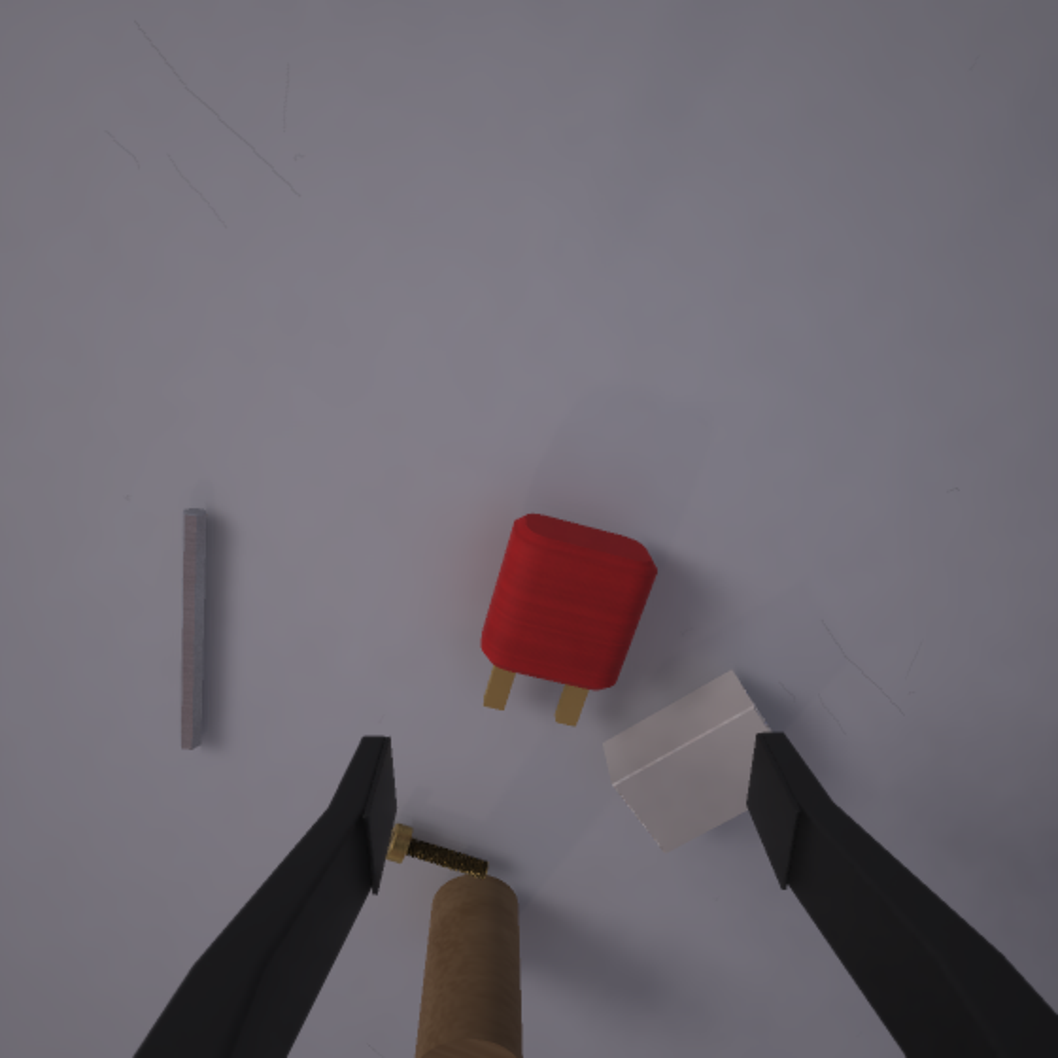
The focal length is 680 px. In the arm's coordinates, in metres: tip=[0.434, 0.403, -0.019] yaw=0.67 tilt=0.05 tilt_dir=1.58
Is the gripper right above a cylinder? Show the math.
Cylinder: at (471, 973)
Spot straight below the gripper: (556, 661)
Gap right in the picture ≈ -0.026 m
Gap up in the picture ≈ -0.097 m
Picture right, in the arm's axes = (cos(yaw), sin(yaw)) = (cos(0.67), sin(0.67)) = (0.784, 0.621)
Picture up, in the arm's axes = (-sin(yaw), cos(yaw)) = (-0.621, 0.784)
Move = gap right × picture right + gap up × picture up = -0.026 × (0.784, 0.621) + (-0.097) × (-0.621, 0.784) = (0.040, -0.092) m
Target = tip + move = (0.434, 0.403) + (0.040, -0.092) = (0.474, 0.311) m
Distance to move = √(0.040² + (-0.092)²) = 0.100 m
Lined up (within 0.02 m)? 0.100 ≥ 0.02, so no
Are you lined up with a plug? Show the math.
Plug: at (563, 609)
Spot straight below the gripper: (556, 661)
Gap right in the picture ≈ 0.002 m
Gap up in the picture ≈ 0.015 m
Picture right, in the arm's axes = (cos(yaw), sin(yaw)) = (cos(0.67), sin(0.67)) = (0.784, 0.621)
Picture up, in the arm's axes = (-sin(yaw), cos(yaw)) = (-0.621, 0.784)
Move = gap right × picture right + gap up × picture up = 0.002 × (0.784, 0.621) + 0.015 × (-0.621, 0.784) = (-0.008, 0.013) m
Target = tip + move = (0.434, 0.403) + (-0.008, 0.013) = (0.426, 0.416) m
Distance to move = √((-0.008)² + 0.013²) = 0.015 m
Lined up (within 0.02 m)? 0.015 < 0.02, so yes
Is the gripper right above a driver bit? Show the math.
Driver bit: at (191, 626)
Spot straight below the gripper: (556, 661)
Gap right in the picture ≈ -0.104 m
Gap up in the picture ≈ 0.003 m
Picture right, in the arm's axes = (cos(yaw), sin(yaw)) = (cos(0.67), sin(0.67)) = (0.784, 0.621)
Picture up, in the arm's axes = (-sin(yaw), cos(yaw)) = (-0.621, 0.784)
Move = gap right × picture right + gap up × picture up = -0.104 × (0.784, 0.621) + 0.003 × (-0.621, 0.784) = (-0.083, -0.062) m
Target = tip + move = (0.434, 0.403) + (-0.083, -0.062) = (0.351, 0.341) m
Distance to move = √((-0.083)² + (-0.062)²) = 0.104 m
Lined up (within 0.02 m)? 0.104 ≥ 0.02, so no
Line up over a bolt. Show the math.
Bolt: at (433, 853)
Spot straight below the gripper: (556, 661)
Gap right in the picture ≈ -0.038 m
Gap up in the picture ≈ -0.081 m
Picture right, in the arm's axes = (cos(yaw), sin(yaw)) = (cos(0.67), sin(0.67)) = (0.784, 0.621)
Picture up, in the arm's axes = (-sin(yaw), cos(yaw)) = (-0.621, 0.784)
Move = gap right × picture right + gap up × picture up = -0.038 × (0.784, 0.621) + (-0.081) × (-0.621, 0.784) = (0.021, -0.087) m
Target = tip + move = (0.434, 0.403) + (0.021, -0.087) = (0.455, 0.316) m
Distance to move = √(0.021² + (-0.087)²) = 0.089 m
Lined up to begin with (within 0.02 m)? 0.089 ≥ 0.02, so no
